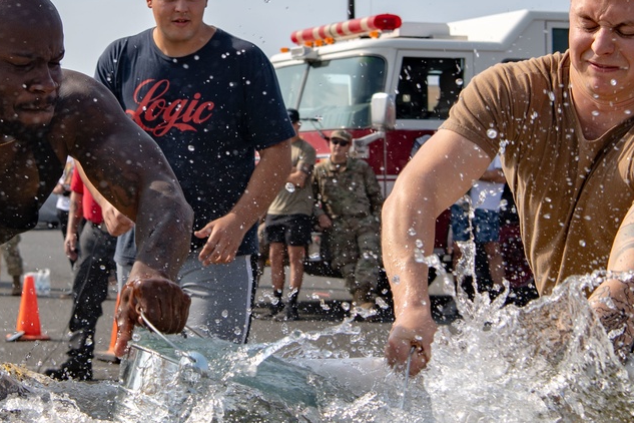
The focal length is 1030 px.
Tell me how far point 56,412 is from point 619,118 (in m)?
1.80

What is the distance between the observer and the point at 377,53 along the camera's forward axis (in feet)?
34.3

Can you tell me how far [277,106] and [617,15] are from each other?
174 cm

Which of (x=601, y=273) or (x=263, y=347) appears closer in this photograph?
(x=263, y=347)

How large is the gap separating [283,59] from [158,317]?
9361 millimetres

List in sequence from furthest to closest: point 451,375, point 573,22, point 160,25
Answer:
point 160,25, point 573,22, point 451,375

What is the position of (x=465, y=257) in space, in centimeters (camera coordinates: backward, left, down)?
(-335, -47, 15)

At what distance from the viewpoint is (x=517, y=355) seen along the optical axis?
8.80ft

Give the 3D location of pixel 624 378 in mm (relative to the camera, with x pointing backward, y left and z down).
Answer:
(-2659, -772, 419)

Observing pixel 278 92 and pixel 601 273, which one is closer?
pixel 601 273

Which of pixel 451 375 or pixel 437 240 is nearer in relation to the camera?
pixel 451 375

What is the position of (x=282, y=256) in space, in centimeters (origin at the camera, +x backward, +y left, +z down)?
(-973, 32, 42)

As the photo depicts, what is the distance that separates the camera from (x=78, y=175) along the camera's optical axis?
284 inches

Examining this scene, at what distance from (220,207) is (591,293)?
1.67 meters

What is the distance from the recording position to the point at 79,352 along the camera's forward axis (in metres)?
6.05

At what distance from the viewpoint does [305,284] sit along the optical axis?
11163 mm

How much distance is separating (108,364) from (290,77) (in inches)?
201

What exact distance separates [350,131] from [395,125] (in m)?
0.46

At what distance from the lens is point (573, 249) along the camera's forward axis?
3.14 m

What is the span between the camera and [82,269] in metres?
6.31

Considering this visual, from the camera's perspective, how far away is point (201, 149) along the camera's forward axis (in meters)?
4.15

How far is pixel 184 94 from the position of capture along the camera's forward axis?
4.18m

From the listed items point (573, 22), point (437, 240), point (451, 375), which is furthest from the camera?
point (437, 240)
